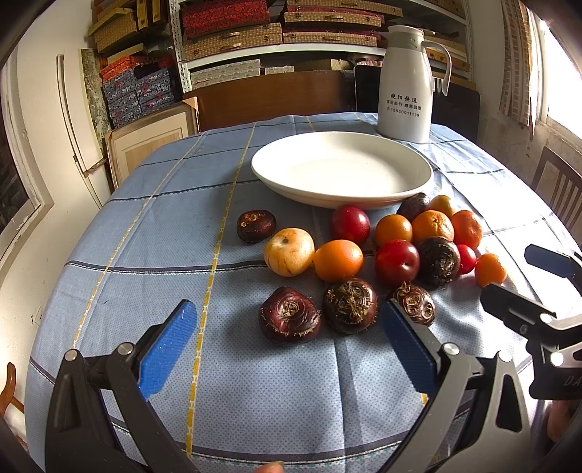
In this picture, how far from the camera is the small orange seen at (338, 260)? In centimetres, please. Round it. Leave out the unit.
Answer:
17
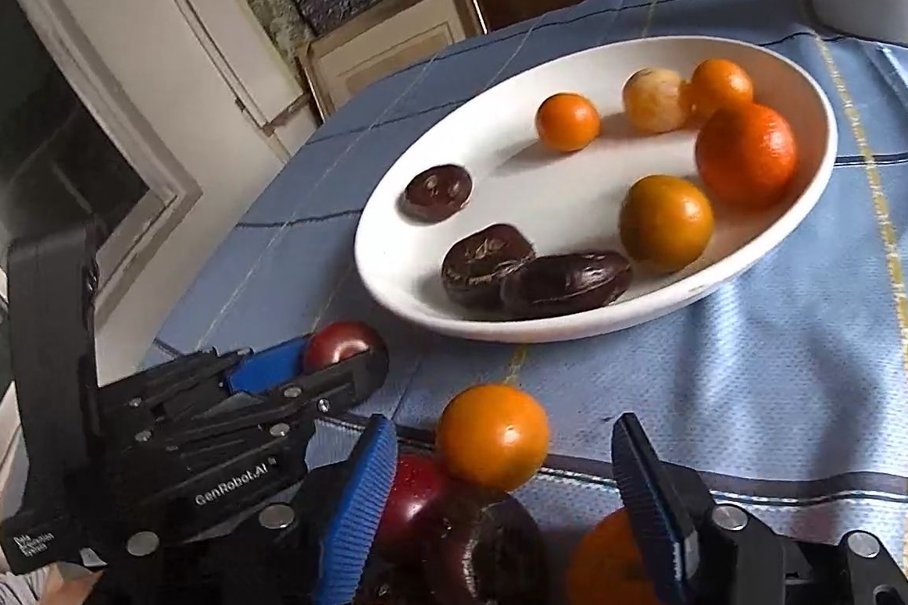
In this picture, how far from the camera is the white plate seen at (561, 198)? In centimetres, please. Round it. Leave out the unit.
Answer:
25
